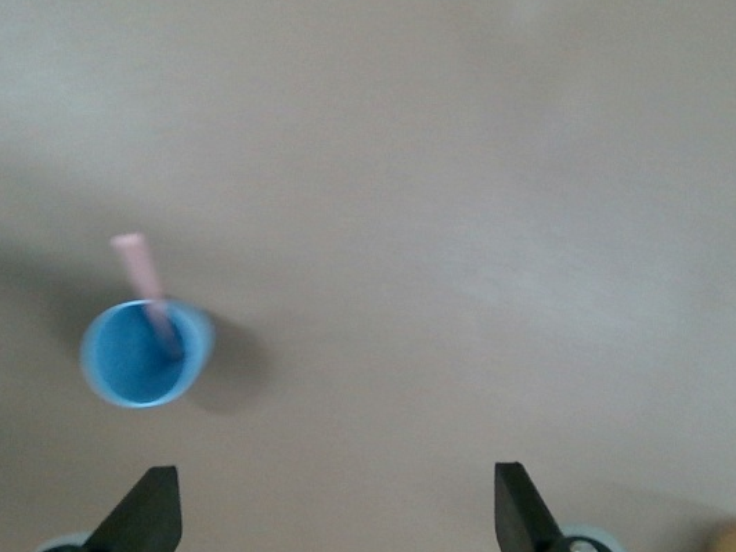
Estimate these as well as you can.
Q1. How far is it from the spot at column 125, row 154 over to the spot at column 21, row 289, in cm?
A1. 15.2 cm

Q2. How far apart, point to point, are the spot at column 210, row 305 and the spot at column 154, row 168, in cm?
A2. 13.2 cm

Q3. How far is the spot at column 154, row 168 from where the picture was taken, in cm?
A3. 47.7 cm

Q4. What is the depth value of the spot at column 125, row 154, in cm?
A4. 47.5 cm

